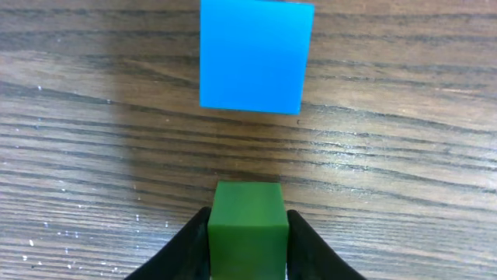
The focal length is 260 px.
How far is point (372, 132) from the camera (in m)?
0.095
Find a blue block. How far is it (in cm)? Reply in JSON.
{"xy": [254, 31], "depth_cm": 6.0}
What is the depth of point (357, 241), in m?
0.113
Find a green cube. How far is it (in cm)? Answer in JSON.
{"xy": [247, 226], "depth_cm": 8.0}
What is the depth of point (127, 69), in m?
0.090
